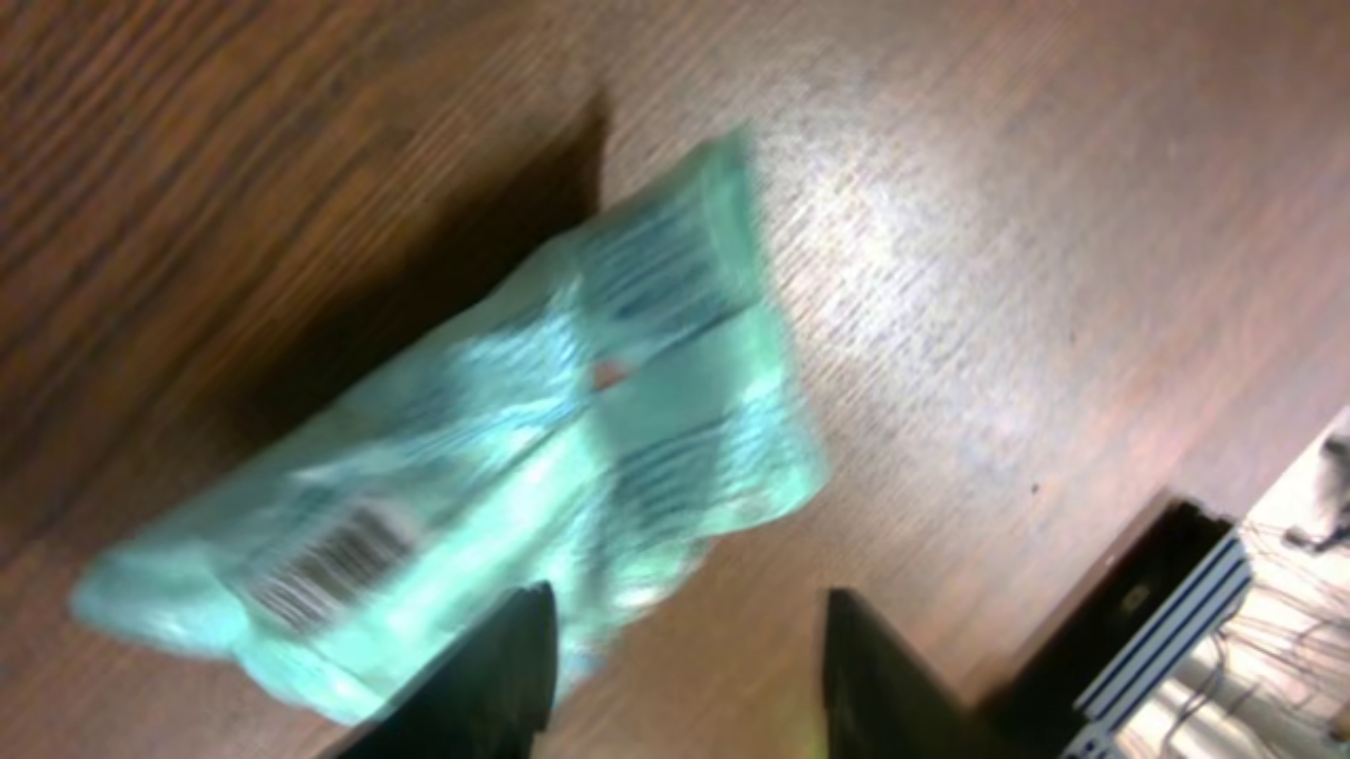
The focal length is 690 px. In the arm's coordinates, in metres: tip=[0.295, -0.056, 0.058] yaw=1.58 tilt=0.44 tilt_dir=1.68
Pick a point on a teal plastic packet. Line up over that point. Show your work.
Teal plastic packet: pixel (579, 435)
Where the gripper would land: (580, 492)
Gap right in the picture: about 0.001 m
Gap up in the picture: about 0.011 m
Picture right, in the arm's axes = (cos(yaw), sin(yaw)) = (cos(1.58), sin(1.58)) = (-0.009, 1.000)
Picture up, in the arm's axes = (-sin(yaw), cos(yaw)) = (-1.000, -0.009)
Move = gap right * picture right + gap up * picture up = 0.001 * (-0.009, 1.000) + 0.011 * (-1.000, -0.009) = (-0.011, 0.001) m
Target = tip + move = (0.295, -0.056) + (-0.011, 0.001) = (0.284, -0.055) m
Distance to move = sqrt((-0.011)^2 + 0.001^2) = 0.011 m
Lined up to begin with (within 0.02 m)? 0.011 < 0.02, so yes
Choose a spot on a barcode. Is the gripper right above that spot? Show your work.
Barcode: pixel (321, 580)
Where the gripper would land: (580, 492)
Gap right in the picture: about -0.044 m
Gap up in the picture: about -0.003 m
Picture right, in the arm's axes = (cos(yaw), sin(yaw)) = (cos(1.58), sin(1.58)) = (-0.009, 1.000)
Picture up, in the arm's axes = (-sin(yaw), cos(yaw)) = (-1.000, -0.009)
Move = gap right * picture right + gap up * picture up = -0.044 * (-0.009, 1.000) + (-0.003) * (-1.000, -0.009) = (0.003, -0.044) m
Target = tip + move = (0.295, -0.056) + (0.003, -0.044) = (0.298, -0.100) m
Distance to move = sqrt(0.003^2 + (-0.044)^2) = 0.044 m
Lined up (within 0.02 m)? 0.044 >= 0.02, so no
